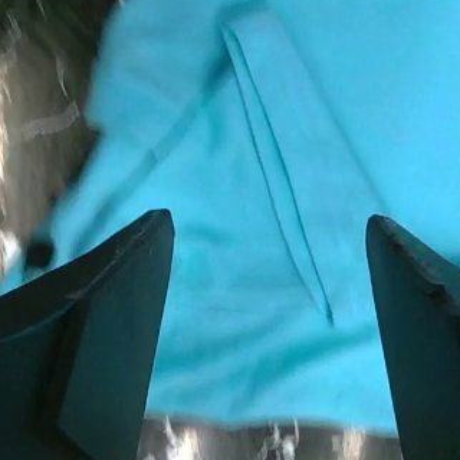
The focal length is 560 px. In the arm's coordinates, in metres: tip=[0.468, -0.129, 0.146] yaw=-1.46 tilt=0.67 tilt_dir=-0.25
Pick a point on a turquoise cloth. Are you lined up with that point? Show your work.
Turquoise cloth: pixel (375, 22)
Spot straight below the gripper: (203, 137)
Offset right in the picture ≈ 0.085 m
Offset up in the picture ≈ 0.052 m
Picture right, in the arm's axes = (cos(yaw), sin(yaw)) = (cos(-1.46), sin(-1.46)) = (0.111, -0.994)
Picture up, in the arm's axes = (-sin(yaw), cos(yaw)) = (0.994, 0.111)
Move = offset right · picture right + offset up · picture up = 0.085 · (0.111, -0.994) + 0.052 · (0.994, 0.111) = (0.061, -0.079) m
New position = tip + move = (0.468, -0.129) + (0.061, -0.079) = (0.529, -0.208) m
Length of the move = √(0.061² + (-0.079)²) = 0.100 m
Lined up (within 0.02 m)? 0.100 ≥ 0.02, so no
